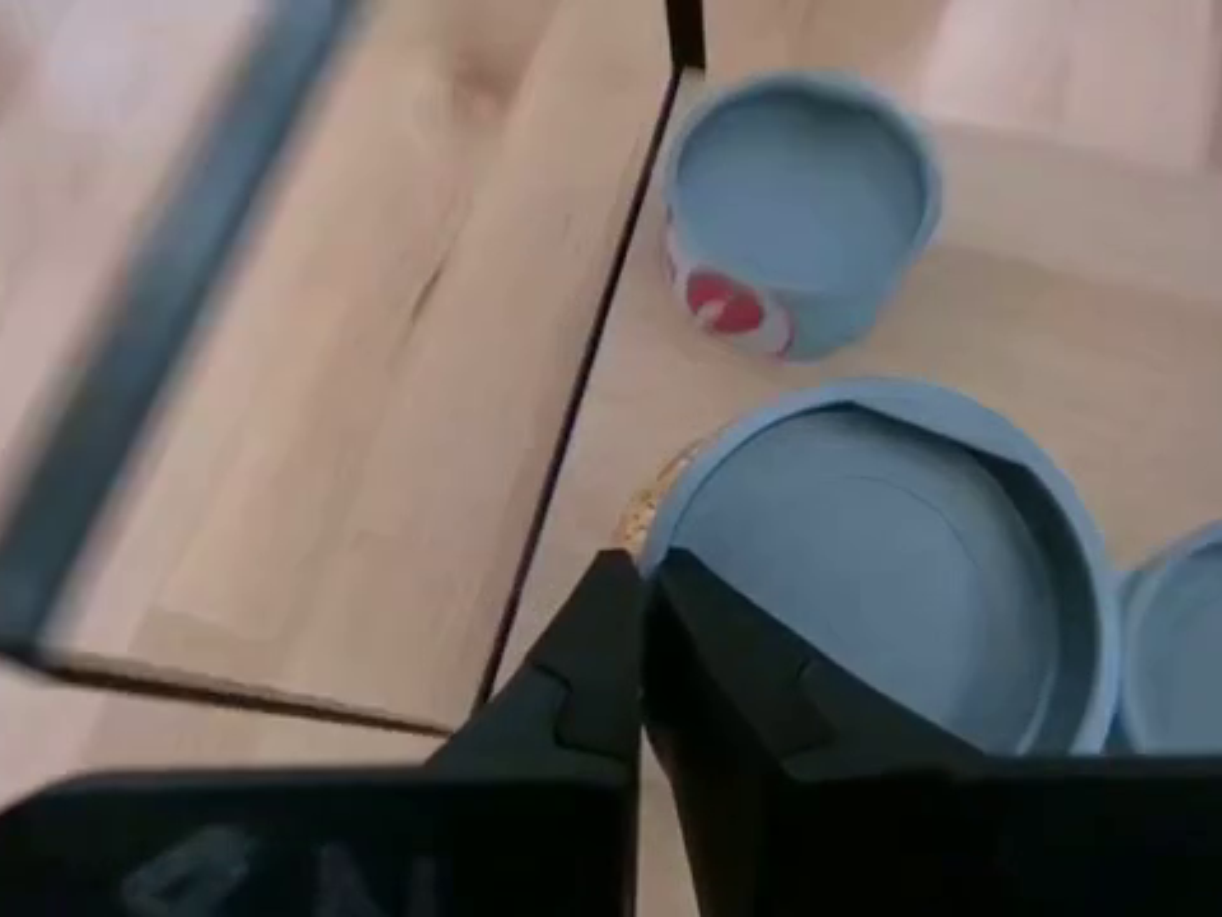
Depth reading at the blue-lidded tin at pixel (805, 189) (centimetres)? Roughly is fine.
about 20 centimetres

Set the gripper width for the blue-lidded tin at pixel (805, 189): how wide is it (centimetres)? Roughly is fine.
about 6 centimetres

